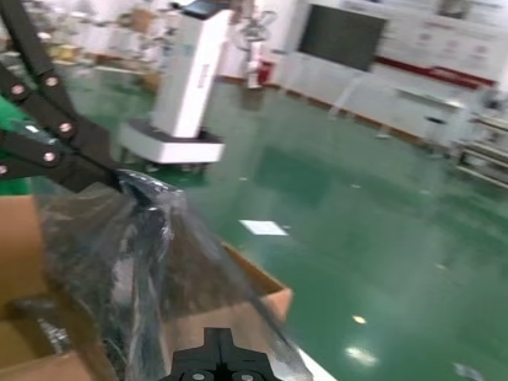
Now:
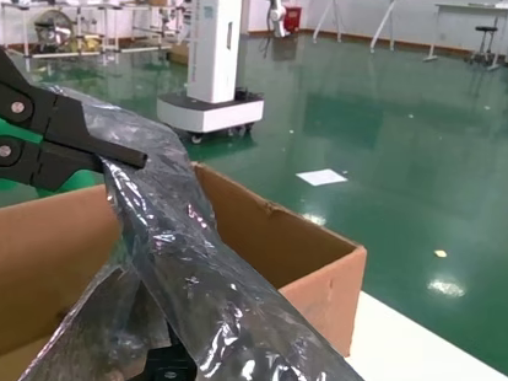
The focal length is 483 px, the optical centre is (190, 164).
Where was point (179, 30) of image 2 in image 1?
[155, 59]
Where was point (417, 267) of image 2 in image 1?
[338, 331]
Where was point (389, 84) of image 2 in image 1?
[341, 152]
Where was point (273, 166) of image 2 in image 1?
[220, 208]
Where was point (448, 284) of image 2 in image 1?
[363, 351]
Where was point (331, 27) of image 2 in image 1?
[299, 88]
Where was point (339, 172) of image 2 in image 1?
[280, 226]
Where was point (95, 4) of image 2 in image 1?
[79, 16]
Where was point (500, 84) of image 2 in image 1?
[439, 173]
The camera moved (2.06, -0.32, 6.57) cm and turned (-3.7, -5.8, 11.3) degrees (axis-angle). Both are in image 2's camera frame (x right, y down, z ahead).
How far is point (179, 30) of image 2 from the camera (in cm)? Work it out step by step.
Match in image 1: (155, 59)
Lens distortion: small
With the camera's turn undone = (155, 59) rotated by (3.7, 5.8, -11.3) degrees = (180, 31)
Parallax in x = 180 − 179 = 1 px, too small to triangulate
Estimated depth ≈ 567.5 cm
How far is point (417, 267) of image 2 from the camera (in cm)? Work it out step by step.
Match in image 1: (338, 331)
Lens distortion: small
With the camera's turn undone = (338, 331) rotated by (3.7, 5.8, -11.3) degrees = (418, 265)
Parallax in y = 265 − 267 = -2 px, too small to triangulate
Estimated depth ≈ 193.7 cm
